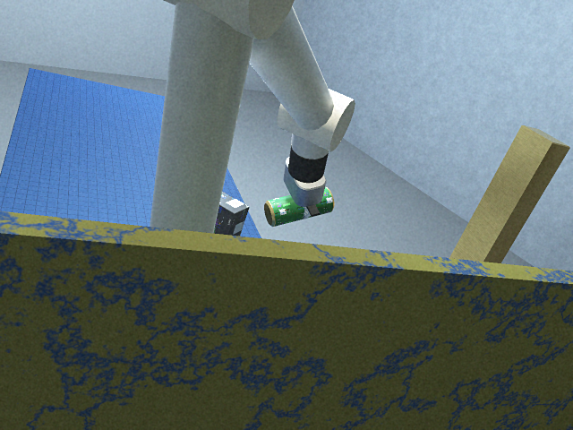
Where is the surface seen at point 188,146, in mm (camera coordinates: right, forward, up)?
(-90, 486, 63)

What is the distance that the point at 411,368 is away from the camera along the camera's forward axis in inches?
16.39

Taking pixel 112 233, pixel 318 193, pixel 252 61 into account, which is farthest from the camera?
pixel 318 193

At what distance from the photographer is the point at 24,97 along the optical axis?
5.746 ft

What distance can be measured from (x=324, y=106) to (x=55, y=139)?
1.083 m

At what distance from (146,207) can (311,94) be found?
816 millimetres

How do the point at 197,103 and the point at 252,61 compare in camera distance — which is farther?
the point at 252,61

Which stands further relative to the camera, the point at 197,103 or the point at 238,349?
the point at 197,103

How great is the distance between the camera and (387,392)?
423 mm

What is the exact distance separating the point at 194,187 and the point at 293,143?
420mm

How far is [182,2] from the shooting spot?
42.4 centimetres

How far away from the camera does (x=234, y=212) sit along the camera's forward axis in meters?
1.095

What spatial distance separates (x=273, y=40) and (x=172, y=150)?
143 millimetres

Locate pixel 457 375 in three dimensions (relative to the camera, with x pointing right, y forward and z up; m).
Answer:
(0.142, 0.442, -0.134)

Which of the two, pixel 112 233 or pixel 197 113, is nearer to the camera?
pixel 112 233

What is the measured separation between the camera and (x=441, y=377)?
43.6 cm

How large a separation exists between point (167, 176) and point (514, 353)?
13.82 inches

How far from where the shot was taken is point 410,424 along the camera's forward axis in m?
0.459

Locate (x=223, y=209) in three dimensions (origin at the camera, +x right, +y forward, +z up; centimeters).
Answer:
(-13.2, 110.4, 1.2)

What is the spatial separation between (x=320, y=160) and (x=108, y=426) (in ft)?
2.118

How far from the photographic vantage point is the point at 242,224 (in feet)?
3.784

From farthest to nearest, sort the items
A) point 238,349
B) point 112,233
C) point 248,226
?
point 248,226
point 238,349
point 112,233

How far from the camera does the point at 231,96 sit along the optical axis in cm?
46.8
